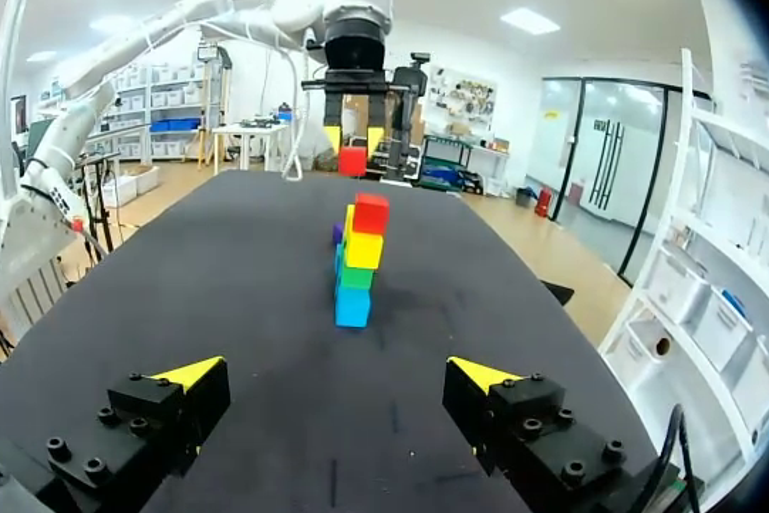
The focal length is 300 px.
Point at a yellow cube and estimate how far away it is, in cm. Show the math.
Location: (364, 246)
Opposite edges: (345, 248), (382, 253)
Apparent span = sqrt((382 - 345)**2 + (253 - 248)**2) = 37 px
Actual span ~ 3.4 cm
Depth = focal length * actual span / apparent span = 300 * 3.4 / 37 = 27.6 cm
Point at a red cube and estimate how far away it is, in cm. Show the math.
Location: (371, 209)
Opposite edges: (369, 232), (373, 195)
Apparent span = sqrt((373 - 369)**2 + (232 - 195)**2) = 37 px
Actual span ~ 3.5 cm
Depth = focal length * actual span / apparent span = 300 * 3.5 / 37 = 28.4 cm
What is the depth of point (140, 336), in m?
0.231
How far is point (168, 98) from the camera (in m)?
3.580
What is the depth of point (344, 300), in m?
0.289
